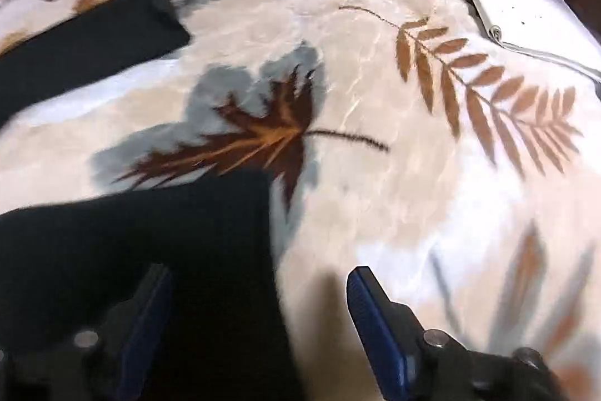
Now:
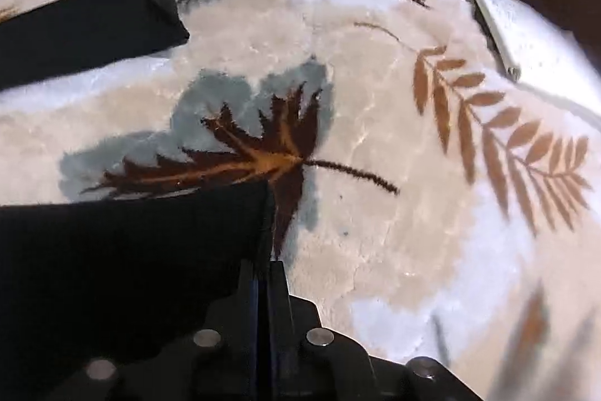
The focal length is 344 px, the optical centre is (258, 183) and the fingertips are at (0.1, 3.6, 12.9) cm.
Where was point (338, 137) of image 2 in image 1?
[332, 108]
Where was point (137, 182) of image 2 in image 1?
[162, 166]
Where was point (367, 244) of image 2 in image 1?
[365, 196]
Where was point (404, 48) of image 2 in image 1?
[386, 23]
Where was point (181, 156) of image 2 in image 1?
[198, 140]
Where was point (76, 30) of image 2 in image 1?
[89, 44]
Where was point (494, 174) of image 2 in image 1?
[479, 127]
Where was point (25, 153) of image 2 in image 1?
[58, 157]
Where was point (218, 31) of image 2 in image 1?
[217, 29]
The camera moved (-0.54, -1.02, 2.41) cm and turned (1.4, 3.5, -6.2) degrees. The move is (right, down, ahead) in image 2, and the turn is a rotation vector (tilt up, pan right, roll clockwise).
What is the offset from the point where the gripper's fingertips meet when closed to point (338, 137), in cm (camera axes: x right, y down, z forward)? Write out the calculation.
Match in image 1: (332, 108)
Lens distortion: small
With the camera's turn undone = (332, 108) rotated by (-1.4, -3.5, 6.2) degrees = (317, 125)
Shift in x = 317 − 338 = -21 px
Pixels from centre = 317 − 258 = 59 px
Depth = (focal length × move right − pixels from centre × move ahead) / shift = (344 × (-0.54) − 59 × 2.41) / (-21) = (-185.76 − 142.19) / (-21) = -327.95 / (-21) = 15.6 cm
Right of the camera = (x − centre x) × depth / focal length = (338 − 258) × 15.6 / 344 = 3.6 cm
Down from the camera = (y − centre y) × depth / focal length = (137 − 183) × 15.6 / 344 = -2.1 cm
From the fingertips = (right, down, depth) − fingertips = (3.6, -2.1, 15.6) − (0.1, 3.6, 12.9) = (3.5, -5.7, 2.7) cm
Between the fingers? no
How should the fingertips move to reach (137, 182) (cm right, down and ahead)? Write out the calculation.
Match in image 1: (162, 166)
Lens distortion: small
With the camera's turn undone = (162, 166) rotated by (-1.4, -3.5, 6.2) degrees = (141, 163)
Shift in y = 163 − 182 = -19 px
Pixels from centre = 163 − 183 = -20 px
Depth = (focal length × move down − pixels from centre × move ahead) / shift = (344 × (-1.02) − (-20) × 2.41) / (-19) = (-350.88 − (-48.2)) / (-19) = -302.68 / (-19) = 15.9 cm
Right of the camera ≈ -5.8 cm
Down from the camera ≈ -0.1 cm
From the fingertips = (right, down, depth) − fingertips = (-5.8, -0.1, 15.9) − (0.1, 3.6, 12.9) = (-5.9, -3.7, 3.0) cm
Between the fingers? no
